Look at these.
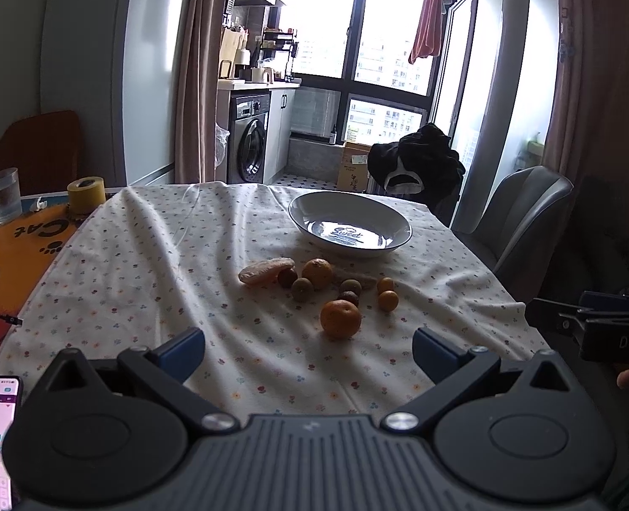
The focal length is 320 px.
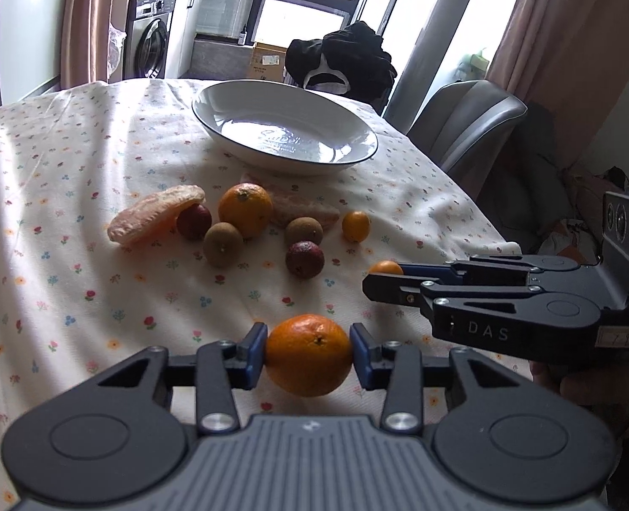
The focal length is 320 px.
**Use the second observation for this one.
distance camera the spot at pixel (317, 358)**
Approx. 122 mm

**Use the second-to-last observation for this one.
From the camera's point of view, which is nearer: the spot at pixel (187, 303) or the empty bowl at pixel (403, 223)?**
The spot at pixel (187, 303)

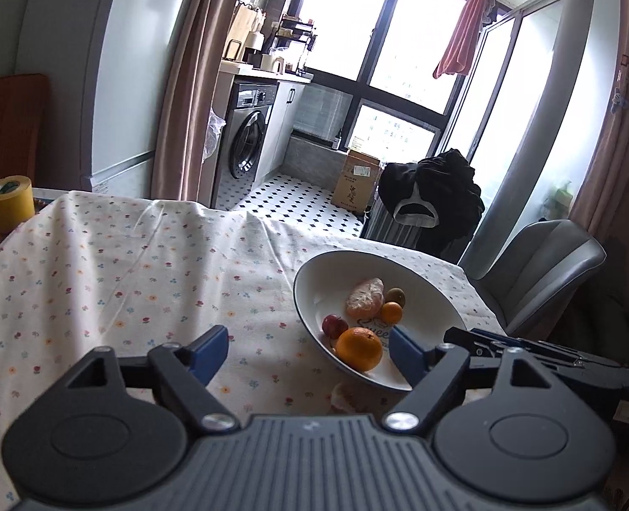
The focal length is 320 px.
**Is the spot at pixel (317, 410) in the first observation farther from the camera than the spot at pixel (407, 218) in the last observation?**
No

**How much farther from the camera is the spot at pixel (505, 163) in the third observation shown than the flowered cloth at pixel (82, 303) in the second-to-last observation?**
1104 mm

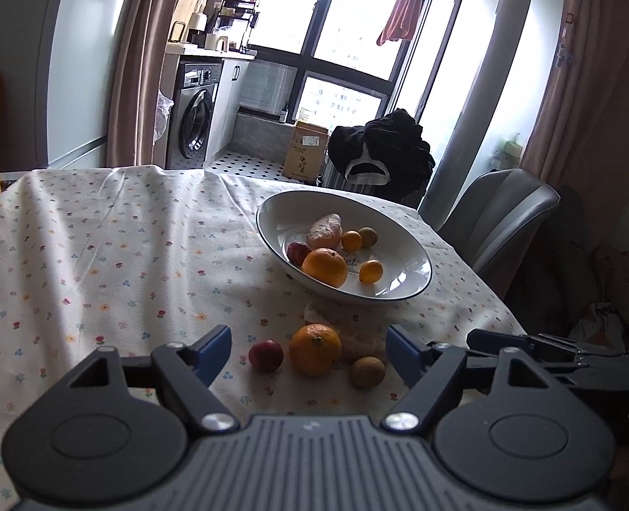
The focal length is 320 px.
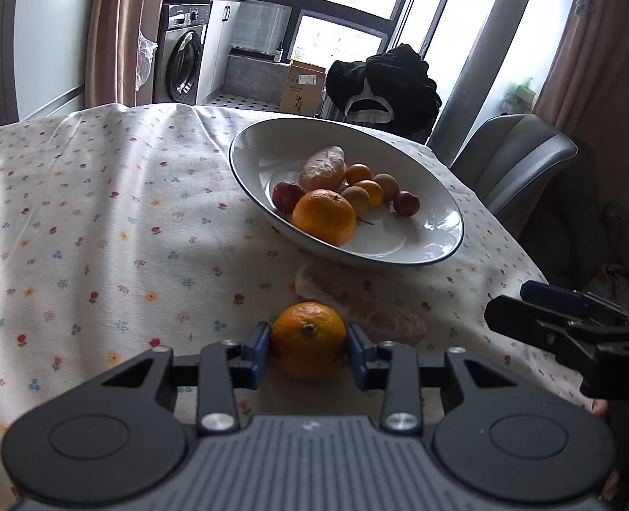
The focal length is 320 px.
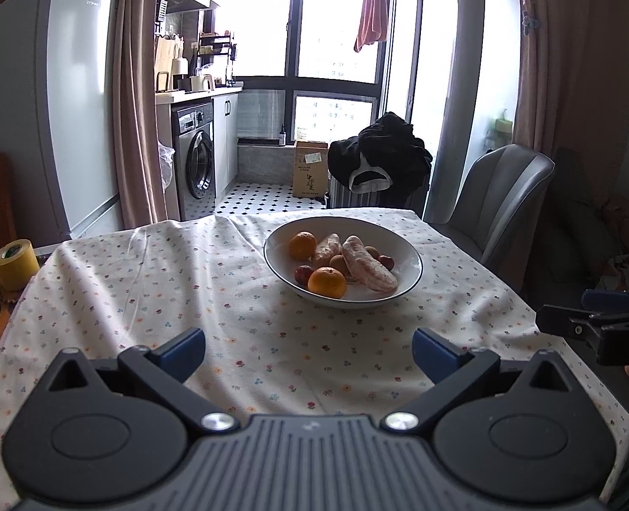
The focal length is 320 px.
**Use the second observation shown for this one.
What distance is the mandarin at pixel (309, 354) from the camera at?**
Approx. 122 mm

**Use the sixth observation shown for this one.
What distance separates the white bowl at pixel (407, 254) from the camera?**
Approx. 422 mm

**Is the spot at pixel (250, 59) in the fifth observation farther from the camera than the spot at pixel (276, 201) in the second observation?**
Yes

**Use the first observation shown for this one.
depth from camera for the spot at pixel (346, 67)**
Approx. 2505 mm

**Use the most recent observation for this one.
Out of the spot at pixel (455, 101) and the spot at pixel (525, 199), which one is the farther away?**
The spot at pixel (455, 101)

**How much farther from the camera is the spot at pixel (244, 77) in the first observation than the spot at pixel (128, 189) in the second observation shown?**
1633 mm

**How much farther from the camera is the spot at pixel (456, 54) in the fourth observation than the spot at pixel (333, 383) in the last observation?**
1129 mm

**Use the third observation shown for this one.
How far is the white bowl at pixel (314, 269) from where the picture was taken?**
Approx. 345 mm

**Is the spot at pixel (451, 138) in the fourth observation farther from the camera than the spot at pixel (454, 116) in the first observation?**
No

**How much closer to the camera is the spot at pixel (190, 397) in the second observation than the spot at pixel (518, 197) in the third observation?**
931 mm

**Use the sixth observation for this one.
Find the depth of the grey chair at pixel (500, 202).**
Approx. 1040 mm

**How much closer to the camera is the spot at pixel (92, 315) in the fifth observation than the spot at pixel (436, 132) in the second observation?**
994 mm

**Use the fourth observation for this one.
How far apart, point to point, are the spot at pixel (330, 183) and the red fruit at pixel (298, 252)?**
Approx. 1054 mm

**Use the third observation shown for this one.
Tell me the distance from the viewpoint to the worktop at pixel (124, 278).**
Approx. 284 mm

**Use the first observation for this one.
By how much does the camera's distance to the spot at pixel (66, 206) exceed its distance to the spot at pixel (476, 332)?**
Approx. 132 mm

